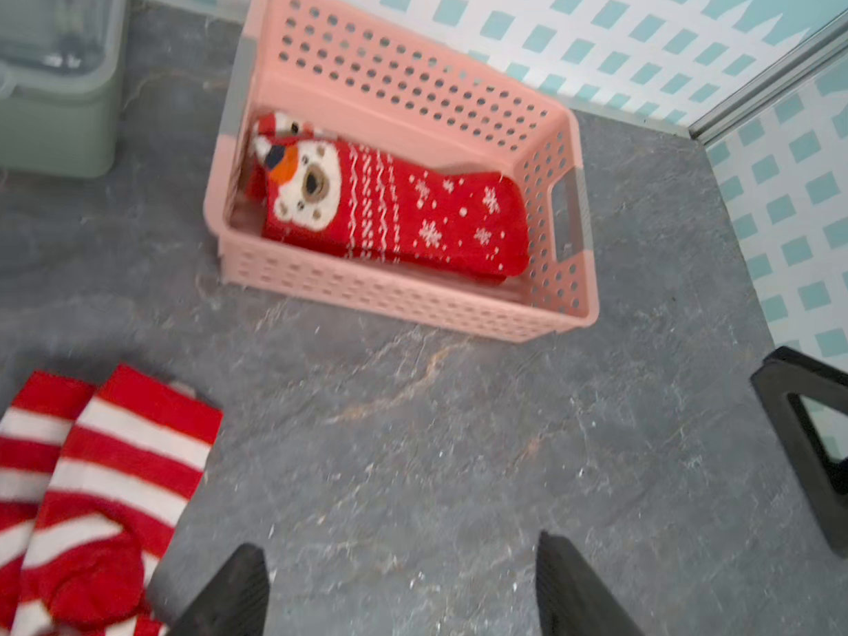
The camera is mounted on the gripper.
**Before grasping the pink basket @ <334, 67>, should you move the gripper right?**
nope

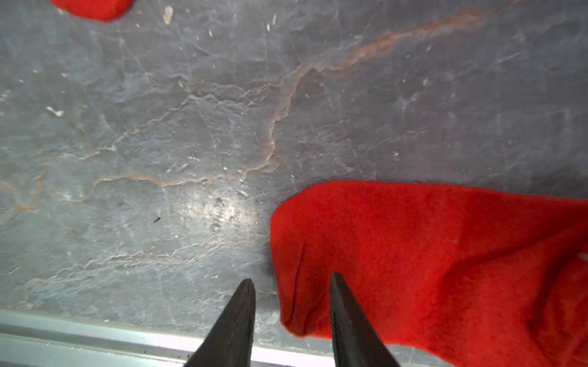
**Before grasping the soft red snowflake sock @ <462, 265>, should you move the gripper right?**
yep

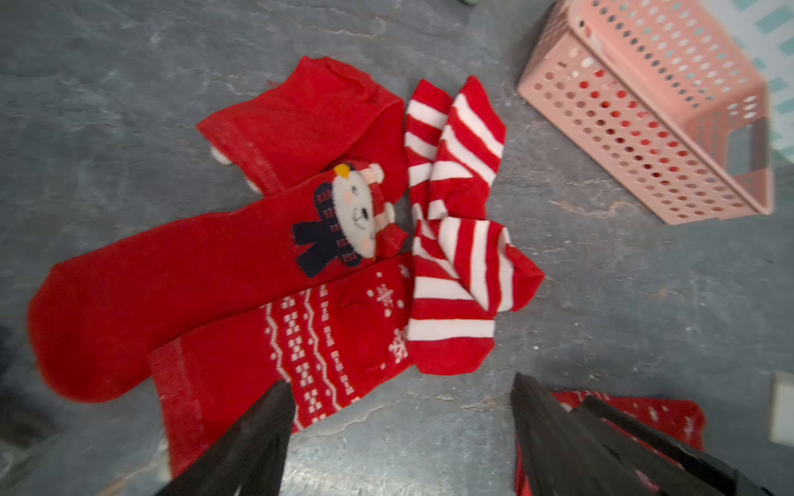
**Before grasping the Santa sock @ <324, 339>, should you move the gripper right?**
nope

